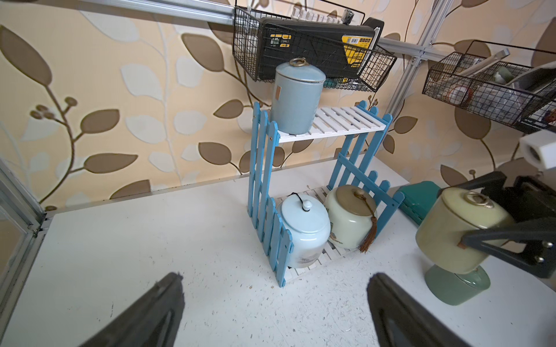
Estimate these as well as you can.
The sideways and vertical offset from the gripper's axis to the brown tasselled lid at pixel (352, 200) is 17.6 cm right and 17.2 cm down.
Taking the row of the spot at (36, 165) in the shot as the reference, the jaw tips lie below it.
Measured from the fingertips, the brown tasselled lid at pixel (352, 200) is 40.0 cm away.
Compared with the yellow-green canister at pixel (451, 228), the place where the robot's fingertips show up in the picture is lower.
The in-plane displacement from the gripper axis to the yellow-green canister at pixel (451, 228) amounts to 22.7 cm right and 8.7 cm down.
